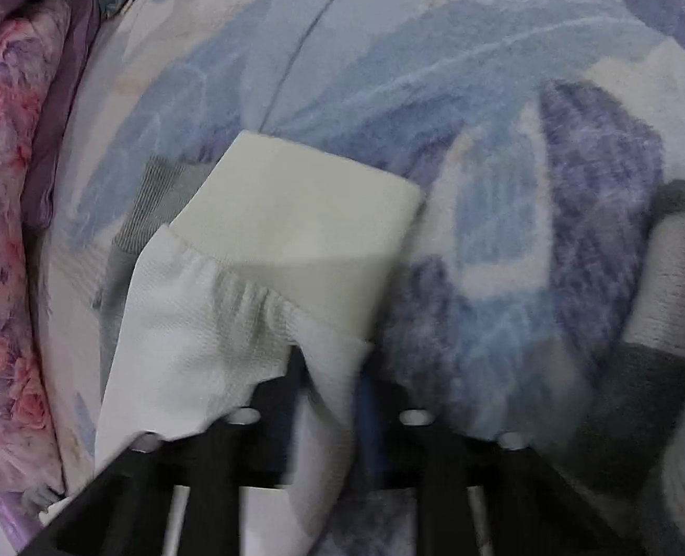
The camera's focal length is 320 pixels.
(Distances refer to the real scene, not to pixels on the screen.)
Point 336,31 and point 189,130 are 115mm apart.
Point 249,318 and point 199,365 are 42mm apart.
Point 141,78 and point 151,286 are 202mm apart.
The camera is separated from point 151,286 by 160mm.
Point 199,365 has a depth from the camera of 155mm.
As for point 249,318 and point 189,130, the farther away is point 189,130.
